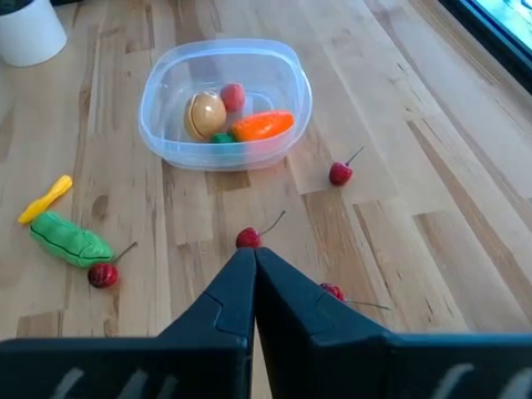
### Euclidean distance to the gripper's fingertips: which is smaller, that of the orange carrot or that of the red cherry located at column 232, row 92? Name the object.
The orange carrot.

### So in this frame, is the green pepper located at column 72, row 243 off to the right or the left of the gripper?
Left.

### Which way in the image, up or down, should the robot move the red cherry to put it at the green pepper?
Down.

